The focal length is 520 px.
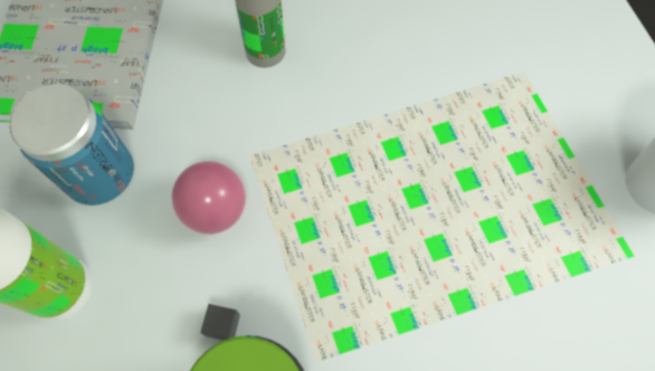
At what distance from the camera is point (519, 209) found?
1.639 feet

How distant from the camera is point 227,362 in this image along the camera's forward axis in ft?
1.063

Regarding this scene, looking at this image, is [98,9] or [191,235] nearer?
[191,235]

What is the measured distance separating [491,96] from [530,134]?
2.16 inches

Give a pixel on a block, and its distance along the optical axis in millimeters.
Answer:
[220,322], 425 millimeters

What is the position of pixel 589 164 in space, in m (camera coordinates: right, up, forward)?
(0.248, 0.019, 0.520)

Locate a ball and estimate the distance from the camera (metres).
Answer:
[208,197], 0.431 metres

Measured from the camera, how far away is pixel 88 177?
17.41 inches

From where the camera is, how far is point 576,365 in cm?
44.2

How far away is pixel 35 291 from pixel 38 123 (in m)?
0.135

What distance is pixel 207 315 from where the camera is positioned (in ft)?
1.402

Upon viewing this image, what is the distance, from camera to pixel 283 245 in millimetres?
481

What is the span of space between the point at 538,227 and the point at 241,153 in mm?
288

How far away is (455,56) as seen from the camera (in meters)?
0.572

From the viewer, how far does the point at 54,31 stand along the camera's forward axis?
56.3 cm

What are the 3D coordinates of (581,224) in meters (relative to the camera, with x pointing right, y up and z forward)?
(0.230, -0.036, 0.495)

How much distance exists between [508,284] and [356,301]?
0.441 feet
